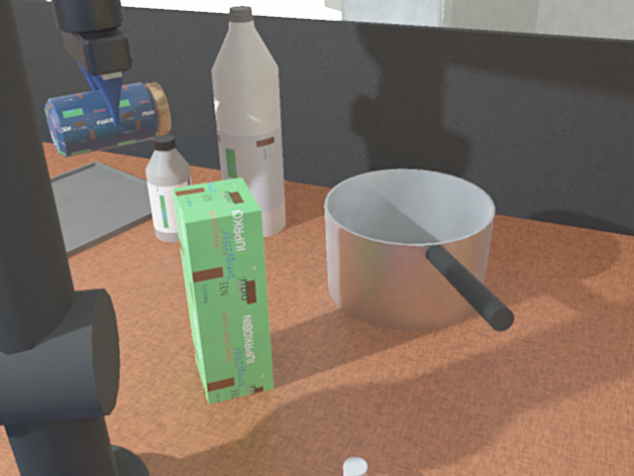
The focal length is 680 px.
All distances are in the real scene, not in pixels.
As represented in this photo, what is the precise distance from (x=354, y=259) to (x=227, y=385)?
0.199m

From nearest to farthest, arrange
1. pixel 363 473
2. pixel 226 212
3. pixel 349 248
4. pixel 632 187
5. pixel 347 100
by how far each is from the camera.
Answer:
1. pixel 363 473
2. pixel 226 212
3. pixel 349 248
4. pixel 632 187
5. pixel 347 100

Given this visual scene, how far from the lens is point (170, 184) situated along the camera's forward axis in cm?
93.1

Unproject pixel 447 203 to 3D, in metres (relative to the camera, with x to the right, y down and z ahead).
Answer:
(0.171, -0.045, 0.892)

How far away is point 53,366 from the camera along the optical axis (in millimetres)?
437

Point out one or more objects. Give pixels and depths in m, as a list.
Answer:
- jar [95,122]: 0.760 m
- pot [408,271]: 0.740 m

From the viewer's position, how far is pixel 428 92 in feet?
3.630

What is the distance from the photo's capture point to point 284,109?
1.225 m

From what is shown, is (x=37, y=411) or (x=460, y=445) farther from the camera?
(x=460, y=445)

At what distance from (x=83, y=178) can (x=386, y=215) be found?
556mm

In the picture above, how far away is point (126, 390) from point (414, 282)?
12.84 inches

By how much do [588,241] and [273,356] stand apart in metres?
0.489

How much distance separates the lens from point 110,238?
3.234 ft

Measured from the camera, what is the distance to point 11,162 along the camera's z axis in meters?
0.389

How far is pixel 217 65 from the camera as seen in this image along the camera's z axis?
880 millimetres

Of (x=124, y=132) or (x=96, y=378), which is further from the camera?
(x=124, y=132)

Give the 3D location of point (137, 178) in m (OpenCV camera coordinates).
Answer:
(-0.302, -0.101, 1.145)

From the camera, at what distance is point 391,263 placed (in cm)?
73.9
